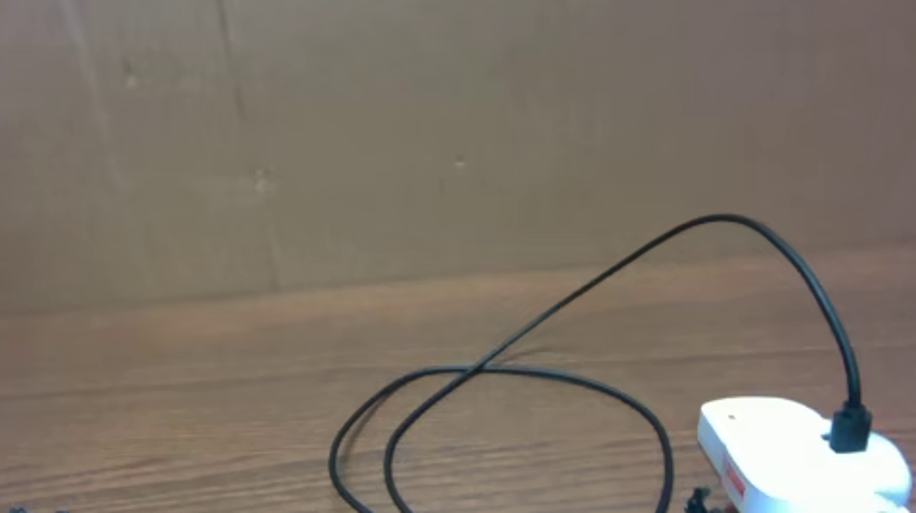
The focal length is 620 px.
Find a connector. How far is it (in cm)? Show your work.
Location: (849, 422)
Edge pixels: (843, 452), (854, 405)
Size in the image = √((854 - 843)² + (452 - 405)²) = 48 px
Actual size ≈ 2.2 cm
Depth = focal length × actual size / size in the image = 620 × 2.2 / 48 = 28.4 cm
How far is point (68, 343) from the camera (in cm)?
61.0
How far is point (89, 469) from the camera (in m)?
0.434
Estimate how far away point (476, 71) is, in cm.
53.8
